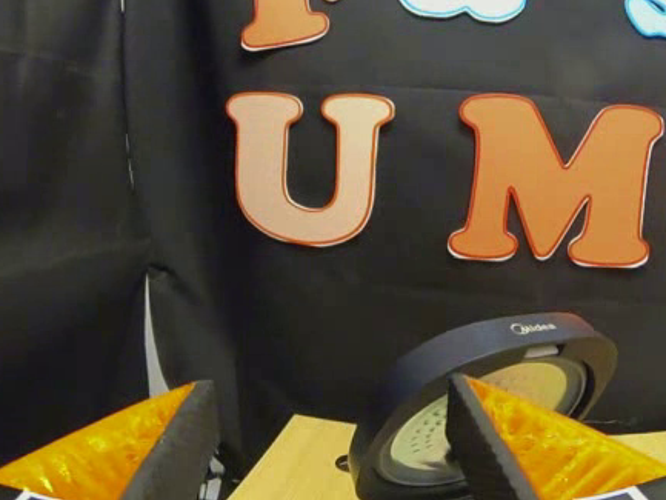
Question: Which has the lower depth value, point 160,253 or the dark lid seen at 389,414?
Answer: That would be the dark lid seen at 389,414.

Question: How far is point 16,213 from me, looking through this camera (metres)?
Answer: Its depth is about 0.663 m.

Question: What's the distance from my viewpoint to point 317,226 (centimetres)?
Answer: Roughly 89.7 cm from the viewpoint.

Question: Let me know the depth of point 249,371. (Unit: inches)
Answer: Around 42.5 in.

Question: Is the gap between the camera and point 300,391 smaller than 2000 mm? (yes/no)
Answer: yes

